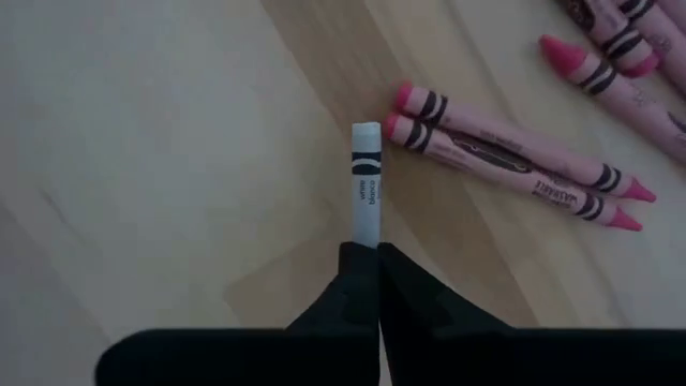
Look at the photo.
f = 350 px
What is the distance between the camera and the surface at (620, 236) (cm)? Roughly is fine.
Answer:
Somewhere near 12 centimetres.
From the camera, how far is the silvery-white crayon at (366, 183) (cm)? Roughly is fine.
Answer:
Somewhere near 10 centimetres.
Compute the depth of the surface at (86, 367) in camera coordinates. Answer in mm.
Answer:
I'd estimate 127 millimetres.
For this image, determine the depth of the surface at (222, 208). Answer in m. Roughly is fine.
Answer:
Approximately 0.12 metres.
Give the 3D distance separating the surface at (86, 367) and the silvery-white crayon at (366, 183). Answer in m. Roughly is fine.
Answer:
0.12 metres
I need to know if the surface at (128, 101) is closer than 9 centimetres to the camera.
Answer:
No
